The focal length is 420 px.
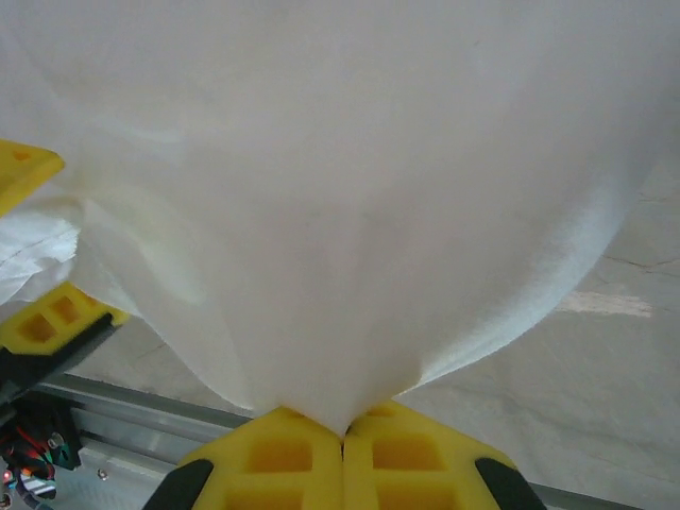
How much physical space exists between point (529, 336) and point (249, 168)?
146 millimetres

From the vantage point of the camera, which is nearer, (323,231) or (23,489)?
(323,231)

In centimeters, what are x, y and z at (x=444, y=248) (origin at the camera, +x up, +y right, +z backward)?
(0.3, 4.1, -15.8)

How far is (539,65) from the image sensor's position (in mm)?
144

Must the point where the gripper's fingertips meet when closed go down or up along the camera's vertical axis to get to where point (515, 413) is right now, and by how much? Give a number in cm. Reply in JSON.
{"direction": "down", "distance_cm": 3.7}

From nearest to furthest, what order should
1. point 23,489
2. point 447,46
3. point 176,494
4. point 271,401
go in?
1. point 176,494
2. point 271,401
3. point 447,46
4. point 23,489

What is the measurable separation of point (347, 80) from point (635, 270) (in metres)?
0.132

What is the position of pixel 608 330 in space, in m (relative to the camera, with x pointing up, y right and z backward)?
(-0.029, 0.108, -0.163)

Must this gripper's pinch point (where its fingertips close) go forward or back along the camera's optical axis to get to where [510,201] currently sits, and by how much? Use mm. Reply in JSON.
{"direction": "forward", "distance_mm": 64}

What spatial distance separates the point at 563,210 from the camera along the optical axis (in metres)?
0.152

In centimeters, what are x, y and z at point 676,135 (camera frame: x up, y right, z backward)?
(4.0, 11.3, -13.7)

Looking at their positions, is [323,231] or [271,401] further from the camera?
[323,231]

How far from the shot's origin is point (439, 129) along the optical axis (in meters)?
0.161

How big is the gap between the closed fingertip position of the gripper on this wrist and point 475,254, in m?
0.089

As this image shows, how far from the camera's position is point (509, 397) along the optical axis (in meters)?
0.188

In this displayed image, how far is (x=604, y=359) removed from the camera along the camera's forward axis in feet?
0.547

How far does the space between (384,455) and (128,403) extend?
293 millimetres

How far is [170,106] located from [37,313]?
11.5cm

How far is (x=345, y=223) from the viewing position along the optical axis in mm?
176

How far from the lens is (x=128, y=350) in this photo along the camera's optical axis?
290 mm

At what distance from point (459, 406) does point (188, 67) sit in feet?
0.682

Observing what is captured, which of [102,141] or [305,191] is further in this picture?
[102,141]

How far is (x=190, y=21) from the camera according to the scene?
192 millimetres

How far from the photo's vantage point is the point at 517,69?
5.74 inches

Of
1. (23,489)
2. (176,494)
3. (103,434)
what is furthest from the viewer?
(23,489)

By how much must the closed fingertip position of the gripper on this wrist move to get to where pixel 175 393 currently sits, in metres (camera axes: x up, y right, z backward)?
(-0.059, -0.110, -0.190)

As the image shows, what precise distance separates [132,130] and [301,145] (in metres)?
0.100
